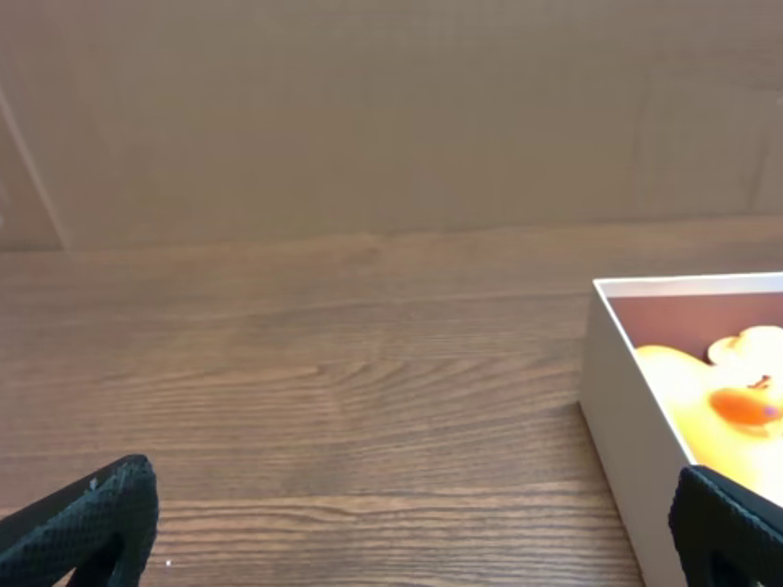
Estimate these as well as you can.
How much do the fingers need to go left or right to get in line with the toy at (726, 401)? No need to be exact. Answer in a sentence. Answer: The side offset from the fingertips to the toy at (726, 401) works out to 6 inches to the right.
What forward advance puts the fingertips level with the toy at (726, 401)? No need to be exact. Answer in a sentence. Answer: To be level with the toy at (726, 401), the gripper must still advance 5 inches.
